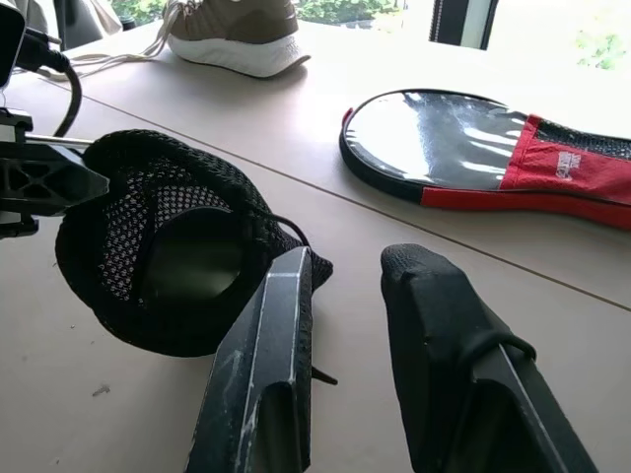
[INFO] point 121,254 z-depth: 183 mm
[INFO] range to point 385,225: 313 mm
[INFO] point 106,284 depth from viewpoint: 178 mm
[INFO] point 243,227 depth (from camera): 163 mm
[INFO] spatial distance point 140,182 to point 121,254: 34 mm
[INFO] point 19,214 depth from viewpoint: 190 mm
[INFO] Euclidean distance point 385,225 to point 243,227: 174 mm
